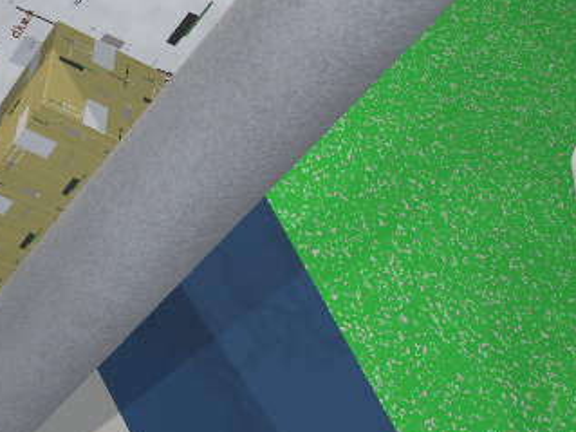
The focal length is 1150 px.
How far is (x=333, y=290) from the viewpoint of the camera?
2121 mm

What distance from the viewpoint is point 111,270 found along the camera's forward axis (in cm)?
38.9

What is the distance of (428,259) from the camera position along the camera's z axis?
93.33 inches

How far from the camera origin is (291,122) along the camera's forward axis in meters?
0.341
